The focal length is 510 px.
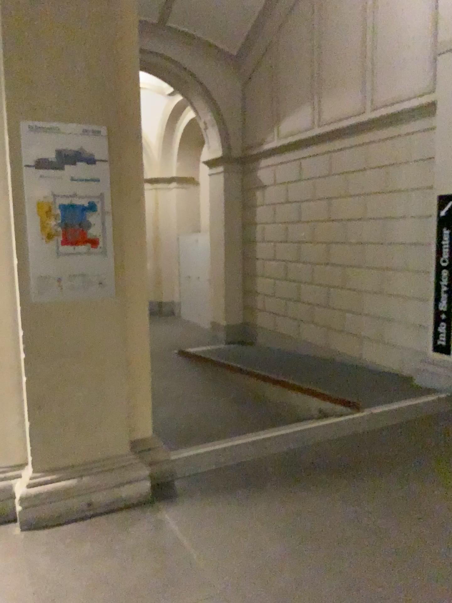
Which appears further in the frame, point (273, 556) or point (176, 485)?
point (176, 485)

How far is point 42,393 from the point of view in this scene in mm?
2689

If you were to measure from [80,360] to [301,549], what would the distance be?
148 cm

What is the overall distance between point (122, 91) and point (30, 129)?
1.97 ft

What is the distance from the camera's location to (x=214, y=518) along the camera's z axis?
271 cm

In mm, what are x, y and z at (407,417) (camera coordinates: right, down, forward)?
(1427, 927, 4012)

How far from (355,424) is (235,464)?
1.12 meters

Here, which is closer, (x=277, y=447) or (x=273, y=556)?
(x=273, y=556)

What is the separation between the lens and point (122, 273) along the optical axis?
115 inches

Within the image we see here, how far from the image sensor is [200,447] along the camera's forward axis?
338cm

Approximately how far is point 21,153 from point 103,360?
3.81ft

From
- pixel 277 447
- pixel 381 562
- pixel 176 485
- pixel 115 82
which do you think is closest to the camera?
pixel 381 562

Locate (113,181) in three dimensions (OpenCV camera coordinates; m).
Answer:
(-0.64, -0.66, 2.83)

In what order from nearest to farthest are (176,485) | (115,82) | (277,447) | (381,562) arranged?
(381,562) < (115,82) < (176,485) < (277,447)

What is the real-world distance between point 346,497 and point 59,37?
2887 millimetres

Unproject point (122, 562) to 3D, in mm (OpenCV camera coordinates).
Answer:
(-487, 1225, 2361)

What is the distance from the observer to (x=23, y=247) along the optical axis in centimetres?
256

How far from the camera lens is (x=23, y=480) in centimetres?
268

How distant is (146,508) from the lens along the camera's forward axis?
282cm

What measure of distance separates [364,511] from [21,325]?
2.07 metres

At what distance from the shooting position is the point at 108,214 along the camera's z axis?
9.09ft

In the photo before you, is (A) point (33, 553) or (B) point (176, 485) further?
(B) point (176, 485)

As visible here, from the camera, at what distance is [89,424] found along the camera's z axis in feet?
9.31
